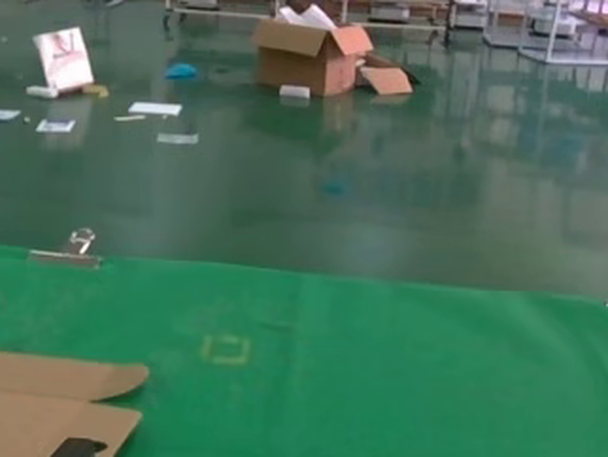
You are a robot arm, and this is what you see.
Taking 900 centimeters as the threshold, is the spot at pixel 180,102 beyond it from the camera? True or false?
False
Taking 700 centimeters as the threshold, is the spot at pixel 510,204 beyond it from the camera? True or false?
False
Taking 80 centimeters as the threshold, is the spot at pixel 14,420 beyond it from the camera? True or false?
False
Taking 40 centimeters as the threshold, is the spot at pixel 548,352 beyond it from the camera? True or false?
True
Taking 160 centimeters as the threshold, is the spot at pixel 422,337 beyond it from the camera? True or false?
False
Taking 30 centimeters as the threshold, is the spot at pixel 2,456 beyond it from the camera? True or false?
True
